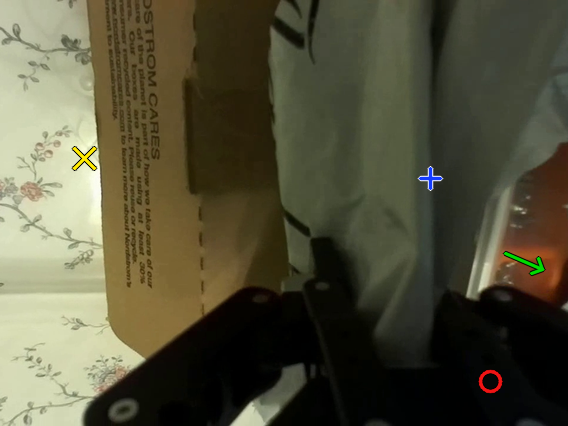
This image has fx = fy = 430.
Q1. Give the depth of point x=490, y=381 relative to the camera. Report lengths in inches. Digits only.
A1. 3.2

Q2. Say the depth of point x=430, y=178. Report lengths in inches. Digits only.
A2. 4.6

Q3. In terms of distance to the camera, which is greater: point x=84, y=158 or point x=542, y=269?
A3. point x=84, y=158

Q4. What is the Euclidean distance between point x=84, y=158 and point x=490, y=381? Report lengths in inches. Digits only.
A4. 11.8

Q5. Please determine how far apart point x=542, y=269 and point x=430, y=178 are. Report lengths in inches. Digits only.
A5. 3.8

